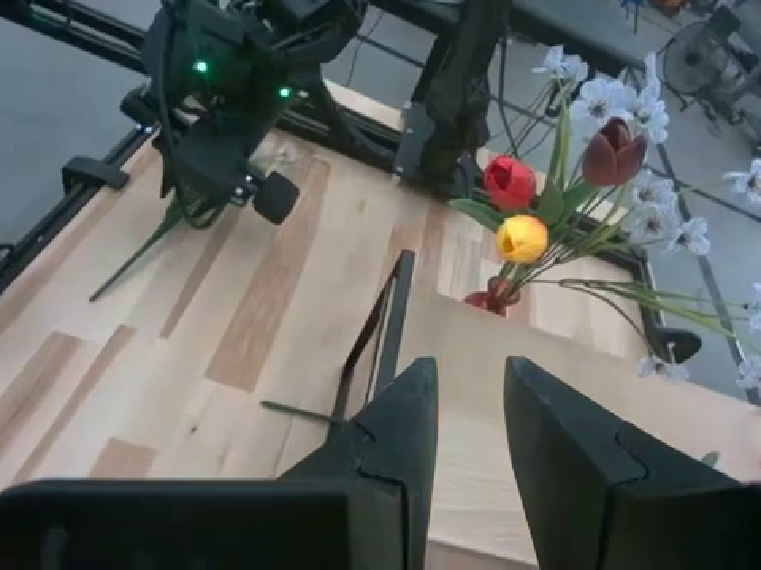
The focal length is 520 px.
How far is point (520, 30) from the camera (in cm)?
110.6
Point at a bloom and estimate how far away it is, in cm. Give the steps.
Pixel: (523, 230)
Edges: (522, 216), (522, 262)
Size in pixels = 262 − 216 = 46 px
True size ≈ 3.0 cm
Depth = focal length × true size ÷ size in pixels = 520 × 3.0 ÷ 46 = 33.9 cm
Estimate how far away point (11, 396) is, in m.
0.400
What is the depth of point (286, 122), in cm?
72.6
